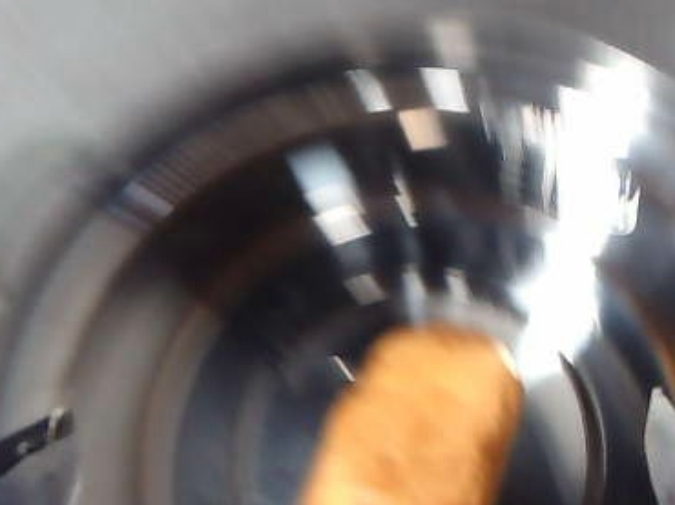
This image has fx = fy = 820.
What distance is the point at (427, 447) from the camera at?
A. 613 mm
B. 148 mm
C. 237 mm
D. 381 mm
C

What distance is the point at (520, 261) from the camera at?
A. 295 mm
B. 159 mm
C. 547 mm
A

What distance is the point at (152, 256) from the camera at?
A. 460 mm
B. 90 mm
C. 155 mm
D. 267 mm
D

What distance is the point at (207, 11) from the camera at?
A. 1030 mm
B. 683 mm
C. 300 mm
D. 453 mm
D

